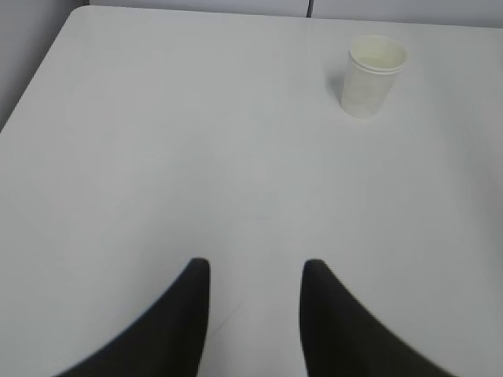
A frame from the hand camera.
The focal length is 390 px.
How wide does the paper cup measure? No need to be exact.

I'd estimate 58mm.

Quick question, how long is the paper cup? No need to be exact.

Best guess, 103mm.

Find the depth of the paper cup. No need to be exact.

Roughly 494mm from the viewpoint.

